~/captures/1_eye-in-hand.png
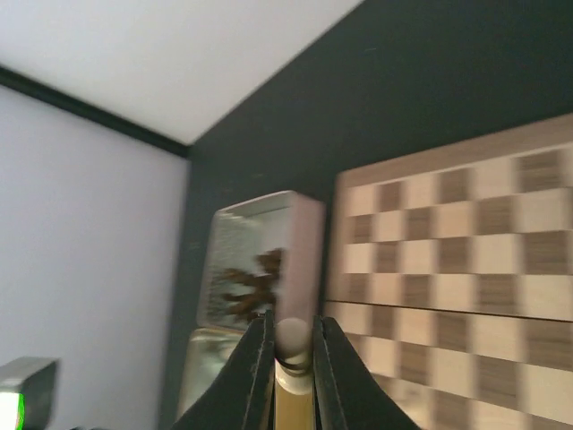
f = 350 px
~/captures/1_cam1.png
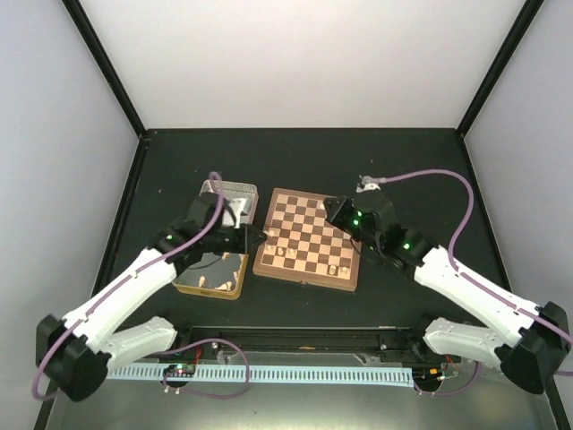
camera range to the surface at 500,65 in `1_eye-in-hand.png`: 32cm
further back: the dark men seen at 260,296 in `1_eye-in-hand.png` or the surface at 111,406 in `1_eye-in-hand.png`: The surface at 111,406 in `1_eye-in-hand.png`
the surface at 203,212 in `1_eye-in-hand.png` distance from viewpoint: 70cm
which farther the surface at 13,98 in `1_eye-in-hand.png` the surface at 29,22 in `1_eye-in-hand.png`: The surface at 13,98 in `1_eye-in-hand.png`
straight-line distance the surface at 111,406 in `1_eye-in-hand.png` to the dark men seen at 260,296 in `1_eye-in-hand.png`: 43cm
